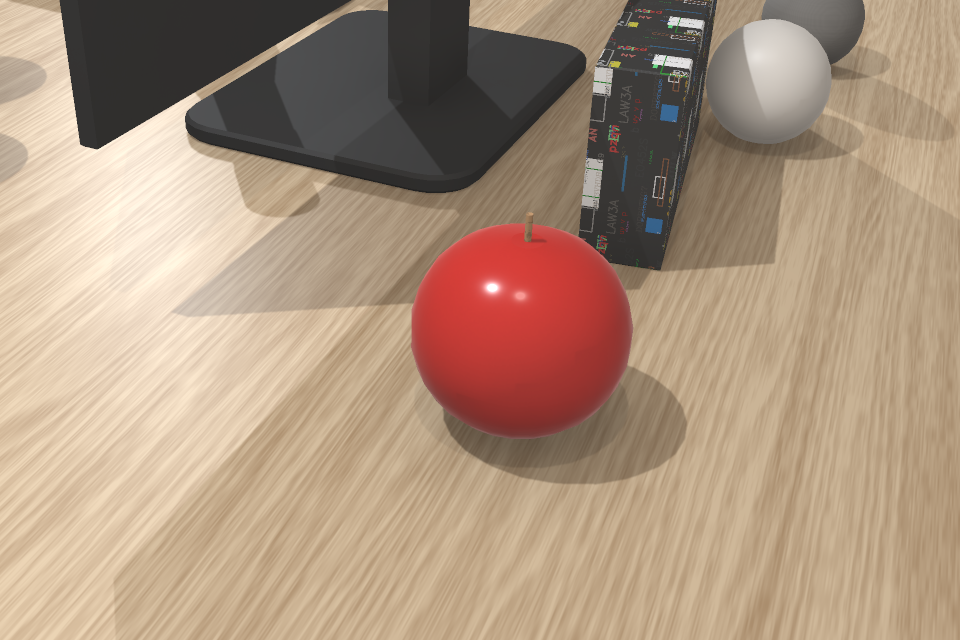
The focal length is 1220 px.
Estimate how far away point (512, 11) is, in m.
0.852
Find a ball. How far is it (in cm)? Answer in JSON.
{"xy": [768, 81], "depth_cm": 63.2}
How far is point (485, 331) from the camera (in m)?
0.399
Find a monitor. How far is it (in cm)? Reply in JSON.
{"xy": [319, 82], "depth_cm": 69.8}
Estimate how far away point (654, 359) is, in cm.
49.0
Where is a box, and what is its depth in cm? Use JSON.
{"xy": [644, 127], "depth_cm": 51.7}
